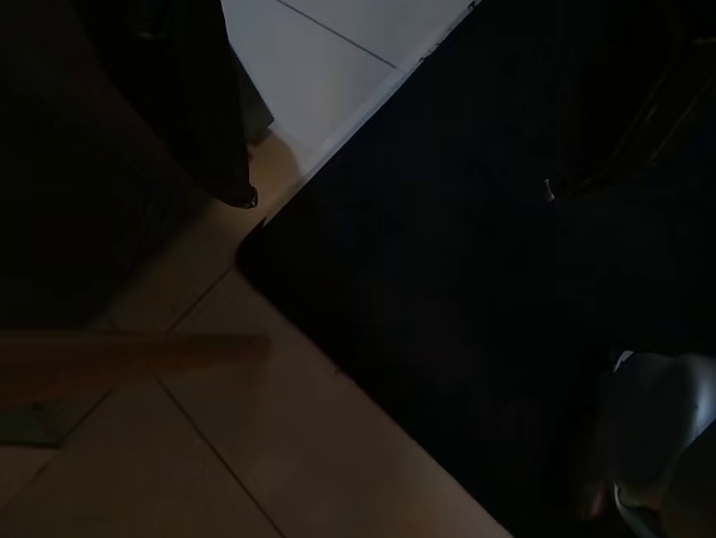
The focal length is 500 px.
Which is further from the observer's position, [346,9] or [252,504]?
[346,9]

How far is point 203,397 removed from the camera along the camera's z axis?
675mm

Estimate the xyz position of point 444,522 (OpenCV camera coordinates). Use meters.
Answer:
(0.096, 0.280, 0.555)

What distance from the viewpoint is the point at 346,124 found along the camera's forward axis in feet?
2.518

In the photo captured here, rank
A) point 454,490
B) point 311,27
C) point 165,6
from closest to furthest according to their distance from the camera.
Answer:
point 165,6, point 454,490, point 311,27

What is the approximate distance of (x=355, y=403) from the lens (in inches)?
24.37

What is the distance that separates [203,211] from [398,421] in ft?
1.418

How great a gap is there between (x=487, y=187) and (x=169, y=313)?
0.490m

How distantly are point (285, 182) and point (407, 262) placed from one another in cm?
23.9

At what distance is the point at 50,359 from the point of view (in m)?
0.333

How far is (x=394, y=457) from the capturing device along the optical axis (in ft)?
1.930

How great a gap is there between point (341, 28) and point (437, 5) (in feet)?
0.541

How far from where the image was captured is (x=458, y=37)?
0.796m

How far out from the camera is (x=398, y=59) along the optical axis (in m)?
0.806

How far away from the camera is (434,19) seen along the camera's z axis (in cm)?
82.1

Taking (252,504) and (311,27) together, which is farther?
(311,27)

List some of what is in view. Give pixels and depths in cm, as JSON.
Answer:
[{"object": "dark floor mat", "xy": [456, 208], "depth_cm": 67.8}]

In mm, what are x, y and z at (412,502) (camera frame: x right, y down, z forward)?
(62, 264, 569)
